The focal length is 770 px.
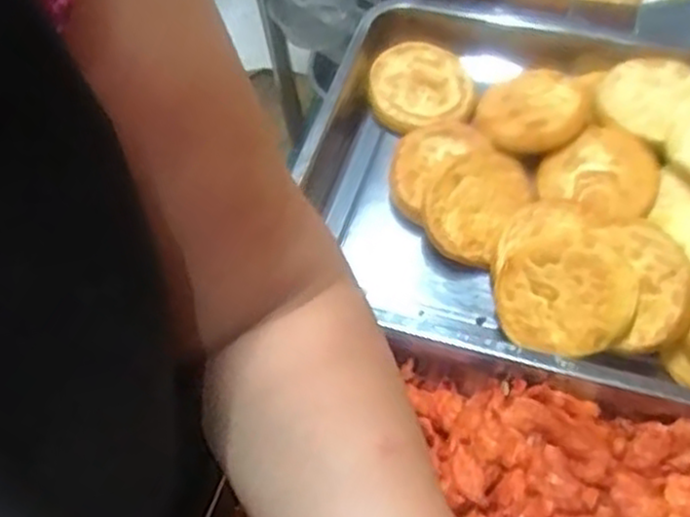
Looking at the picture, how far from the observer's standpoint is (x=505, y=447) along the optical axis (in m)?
0.495

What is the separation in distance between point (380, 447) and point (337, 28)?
47.94 inches

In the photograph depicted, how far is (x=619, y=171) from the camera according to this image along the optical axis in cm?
64.8

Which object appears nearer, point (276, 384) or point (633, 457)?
point (276, 384)

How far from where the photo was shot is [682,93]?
0.684m

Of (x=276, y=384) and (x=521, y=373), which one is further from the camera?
(x=521, y=373)

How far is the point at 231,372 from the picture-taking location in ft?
1.084

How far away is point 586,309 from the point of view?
55.1 centimetres

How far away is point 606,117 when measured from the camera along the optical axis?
26.63 inches

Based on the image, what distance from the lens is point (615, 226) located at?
56.8cm

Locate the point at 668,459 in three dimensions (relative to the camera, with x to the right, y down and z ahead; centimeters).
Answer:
(21.6, 13.4, 50.5)

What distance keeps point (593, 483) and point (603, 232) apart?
18.7 centimetres

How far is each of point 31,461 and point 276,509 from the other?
0.399ft

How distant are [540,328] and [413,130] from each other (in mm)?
222

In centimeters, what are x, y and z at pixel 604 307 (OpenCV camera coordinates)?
(18.8, 3.5, 54.6)

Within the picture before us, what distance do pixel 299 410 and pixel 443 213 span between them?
1.073 feet

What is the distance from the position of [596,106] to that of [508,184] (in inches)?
5.23

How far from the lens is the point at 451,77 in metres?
0.724

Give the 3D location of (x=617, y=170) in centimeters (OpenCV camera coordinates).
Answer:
(23.4, -7.5, 65.0)

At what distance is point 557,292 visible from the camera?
552 millimetres

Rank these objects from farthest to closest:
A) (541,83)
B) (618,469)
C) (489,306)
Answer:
(541,83)
(489,306)
(618,469)

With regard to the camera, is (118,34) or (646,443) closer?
(118,34)

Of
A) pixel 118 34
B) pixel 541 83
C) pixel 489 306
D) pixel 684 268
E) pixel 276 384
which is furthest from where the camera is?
pixel 541 83
